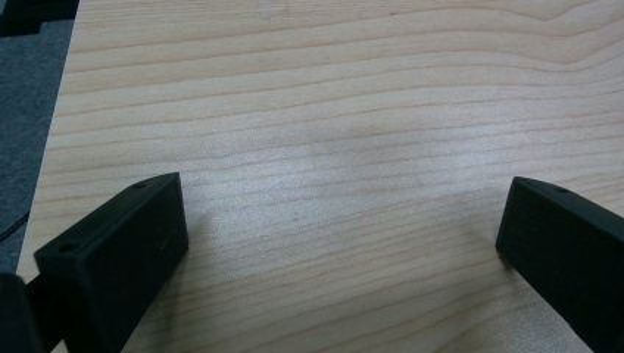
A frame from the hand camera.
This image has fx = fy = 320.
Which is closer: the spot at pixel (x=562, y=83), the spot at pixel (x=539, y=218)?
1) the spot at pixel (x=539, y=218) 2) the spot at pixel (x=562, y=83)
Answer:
1)
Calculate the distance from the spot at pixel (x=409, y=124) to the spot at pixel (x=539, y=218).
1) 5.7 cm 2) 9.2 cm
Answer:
1)
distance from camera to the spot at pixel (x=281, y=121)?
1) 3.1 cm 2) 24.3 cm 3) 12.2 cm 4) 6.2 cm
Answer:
3)
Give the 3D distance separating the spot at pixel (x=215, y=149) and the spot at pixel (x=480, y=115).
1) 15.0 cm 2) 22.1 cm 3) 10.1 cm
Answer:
3)
